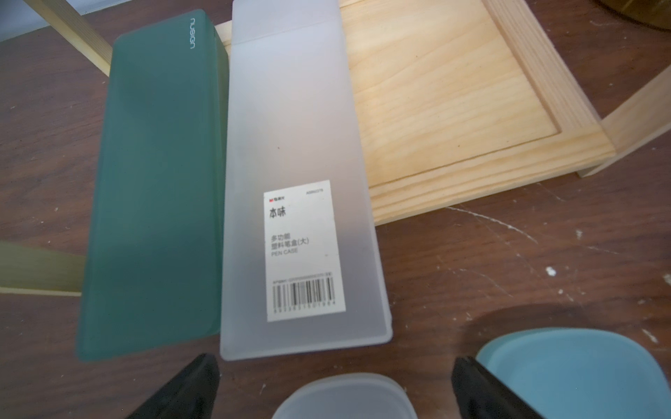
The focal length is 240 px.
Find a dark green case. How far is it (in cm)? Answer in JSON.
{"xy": [152, 199], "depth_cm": 12.8}
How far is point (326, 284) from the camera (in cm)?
10.0
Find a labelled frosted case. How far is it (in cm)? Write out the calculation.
Location: (301, 145)
Endpoints: (226, 180), (367, 180)
Apparent size = 367 - 226 = 141 px
Actual size ≈ 7.6 cm
Distance = focal length × actual size / apparent size = 240 × 7.6 / 141 = 12.9 cm
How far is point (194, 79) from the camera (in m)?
0.148
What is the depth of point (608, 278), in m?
0.128
